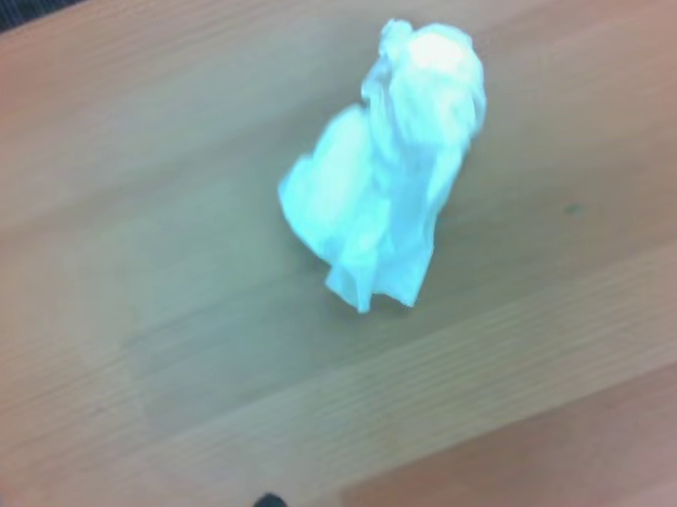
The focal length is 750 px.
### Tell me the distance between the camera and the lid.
I can't find the lid in this picture.

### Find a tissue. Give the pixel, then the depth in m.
(387, 163), 0.253 meters

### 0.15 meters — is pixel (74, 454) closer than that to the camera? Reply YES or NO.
NO

